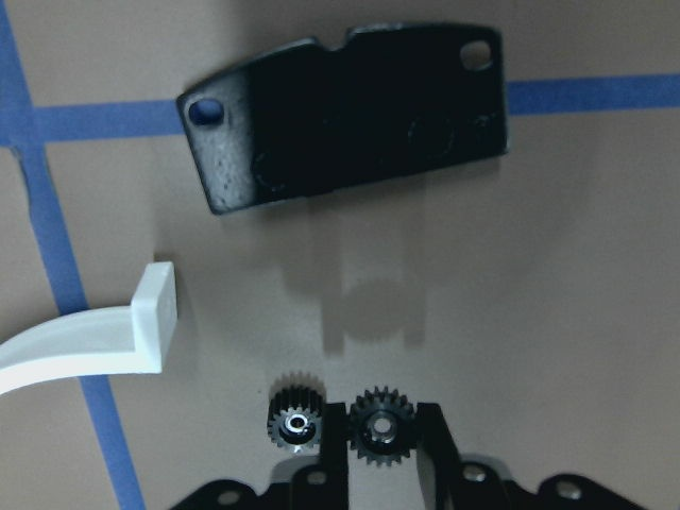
camera range to the spot at pixel 111,249 - 15.6 cm
proximity winner the spot at pixel 345,394 vs the spot at pixel 329,159 - The spot at pixel 329,159
d(the spot at pixel 345,394, the spot at pixel 576,232) - 10.0 cm
lens-to-spot at pixel 482,255 distance - 16.7 cm
range to the spot at pixel 91,70 - 13.6 cm
nearer the camera, the spot at pixel 576,232 or the spot at pixel 213,112 - The spot at pixel 213,112
